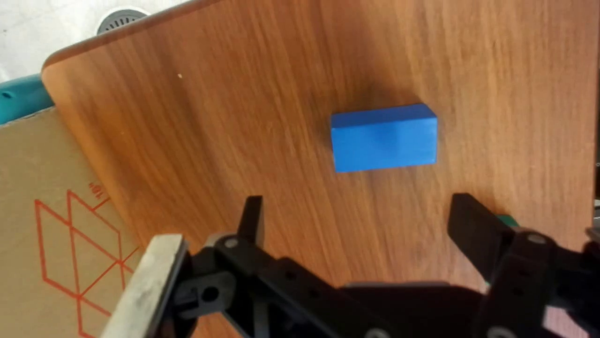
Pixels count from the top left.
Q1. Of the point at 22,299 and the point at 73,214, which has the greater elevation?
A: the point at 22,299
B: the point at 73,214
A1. A

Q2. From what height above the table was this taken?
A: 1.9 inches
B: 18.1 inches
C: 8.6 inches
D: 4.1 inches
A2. C

